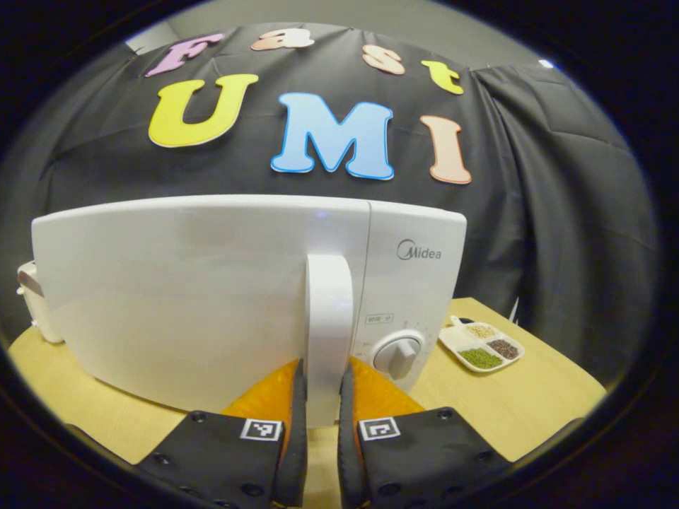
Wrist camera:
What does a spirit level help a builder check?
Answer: It shows whether a surface is truly horizontal or vertical.
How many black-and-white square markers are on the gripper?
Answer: There are two square markers on the gripper.
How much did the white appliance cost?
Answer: The photo can't tell us that.
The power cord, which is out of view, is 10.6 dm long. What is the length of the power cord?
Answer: 10.6 dm
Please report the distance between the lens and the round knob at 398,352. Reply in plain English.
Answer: The camera sees the round knob at 398,352 at a depth of 15 centimetres.
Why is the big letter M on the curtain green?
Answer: It's actually blue.
